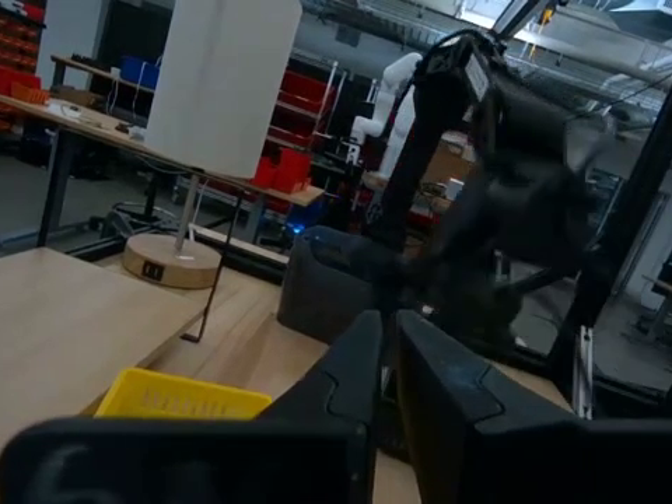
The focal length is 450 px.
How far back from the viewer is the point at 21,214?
112.33 inches

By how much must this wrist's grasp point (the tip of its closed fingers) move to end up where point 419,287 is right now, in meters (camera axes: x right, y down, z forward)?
(0.064, 0.013, 0.313)

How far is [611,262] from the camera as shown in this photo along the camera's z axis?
2.414ft

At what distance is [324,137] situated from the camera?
11.828 ft

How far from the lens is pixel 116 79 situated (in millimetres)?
3568

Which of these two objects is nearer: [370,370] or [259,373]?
[370,370]

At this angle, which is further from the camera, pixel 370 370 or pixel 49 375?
pixel 49 375

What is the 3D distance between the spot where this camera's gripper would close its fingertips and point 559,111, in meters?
0.360

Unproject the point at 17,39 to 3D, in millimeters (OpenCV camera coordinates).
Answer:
(-2492, -1660, 3631)

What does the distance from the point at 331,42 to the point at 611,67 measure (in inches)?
103.51

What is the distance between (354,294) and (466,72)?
31.3 centimetres

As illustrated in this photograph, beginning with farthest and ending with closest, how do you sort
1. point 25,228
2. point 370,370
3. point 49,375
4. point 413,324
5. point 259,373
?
point 25,228, point 259,373, point 49,375, point 413,324, point 370,370

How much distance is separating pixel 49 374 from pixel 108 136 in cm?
221.3

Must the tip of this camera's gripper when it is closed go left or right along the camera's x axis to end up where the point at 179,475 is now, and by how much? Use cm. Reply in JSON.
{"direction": "left", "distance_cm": 2.6}

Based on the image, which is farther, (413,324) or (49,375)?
(49,375)

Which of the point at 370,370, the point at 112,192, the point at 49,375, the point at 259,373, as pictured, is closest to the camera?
the point at 370,370

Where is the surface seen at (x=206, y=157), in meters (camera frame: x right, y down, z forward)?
(-0.170, -0.124, 0.605)

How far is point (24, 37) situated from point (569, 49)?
14.937ft

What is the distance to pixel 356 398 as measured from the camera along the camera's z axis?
64 millimetres

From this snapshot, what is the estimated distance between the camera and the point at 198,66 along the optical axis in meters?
0.565

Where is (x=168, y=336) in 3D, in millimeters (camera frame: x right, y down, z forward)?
(-156, 79, 428)

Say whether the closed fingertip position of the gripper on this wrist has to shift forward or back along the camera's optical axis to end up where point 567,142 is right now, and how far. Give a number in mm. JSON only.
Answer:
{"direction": "forward", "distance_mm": 272}

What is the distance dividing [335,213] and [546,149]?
2894 mm

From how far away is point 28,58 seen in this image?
373.3cm

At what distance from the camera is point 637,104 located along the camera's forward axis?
4.212 meters

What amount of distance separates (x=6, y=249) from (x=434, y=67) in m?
2.603

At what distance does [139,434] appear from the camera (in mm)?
35
